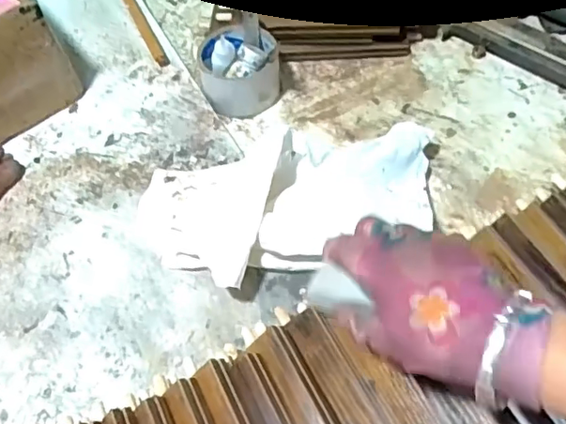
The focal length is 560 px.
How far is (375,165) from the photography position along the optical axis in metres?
0.499

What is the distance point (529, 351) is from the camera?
0.914 feet

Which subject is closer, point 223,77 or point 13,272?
point 13,272

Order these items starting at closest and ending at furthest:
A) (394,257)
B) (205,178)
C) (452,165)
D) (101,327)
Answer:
(394,257) → (101,327) → (205,178) → (452,165)

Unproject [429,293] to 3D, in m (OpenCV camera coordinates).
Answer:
(0.082, 0.045, 0.316)

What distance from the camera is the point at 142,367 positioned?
428 millimetres

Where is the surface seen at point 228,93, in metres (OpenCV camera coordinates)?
(-0.058, -0.125, 0.586)

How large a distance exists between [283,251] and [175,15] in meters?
0.401

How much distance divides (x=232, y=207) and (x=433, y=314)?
20.0 cm

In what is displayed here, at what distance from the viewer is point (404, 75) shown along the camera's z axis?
623 millimetres

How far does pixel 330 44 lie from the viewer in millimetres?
631

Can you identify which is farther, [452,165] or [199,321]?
[452,165]

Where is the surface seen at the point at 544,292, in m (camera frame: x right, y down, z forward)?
(0.189, 0.058, 0.412)

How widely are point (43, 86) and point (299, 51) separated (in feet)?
0.912

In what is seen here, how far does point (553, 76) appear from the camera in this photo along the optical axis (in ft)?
1.955

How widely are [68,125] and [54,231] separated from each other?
0.132 metres

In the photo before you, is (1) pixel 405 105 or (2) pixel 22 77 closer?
(2) pixel 22 77

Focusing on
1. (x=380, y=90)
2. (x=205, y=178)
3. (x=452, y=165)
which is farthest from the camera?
(x=380, y=90)

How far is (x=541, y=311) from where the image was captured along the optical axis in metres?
0.293

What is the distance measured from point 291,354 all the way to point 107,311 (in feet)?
0.551

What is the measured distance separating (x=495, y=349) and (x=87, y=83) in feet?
1.660

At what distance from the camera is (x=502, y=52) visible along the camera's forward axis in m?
0.615

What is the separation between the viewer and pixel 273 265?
45.8 cm
